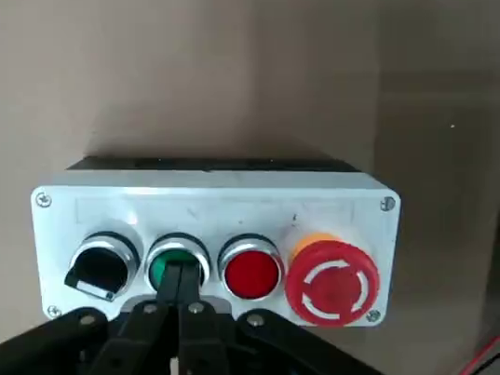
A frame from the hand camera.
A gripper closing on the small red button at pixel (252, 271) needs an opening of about 24 millimetres.
